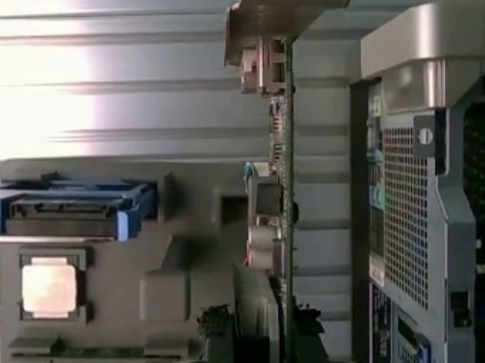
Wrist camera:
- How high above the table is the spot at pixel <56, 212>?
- 15.5 cm
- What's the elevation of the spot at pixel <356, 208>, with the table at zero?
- 1.6 cm
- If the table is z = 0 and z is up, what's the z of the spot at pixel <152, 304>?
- 14.4 cm
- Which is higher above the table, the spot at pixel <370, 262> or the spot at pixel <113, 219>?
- the spot at pixel <113, 219>
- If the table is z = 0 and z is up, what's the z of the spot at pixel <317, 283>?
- 0.0 cm
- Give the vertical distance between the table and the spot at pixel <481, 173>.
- 1.9 cm
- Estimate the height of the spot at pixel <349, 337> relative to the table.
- 0.0 cm
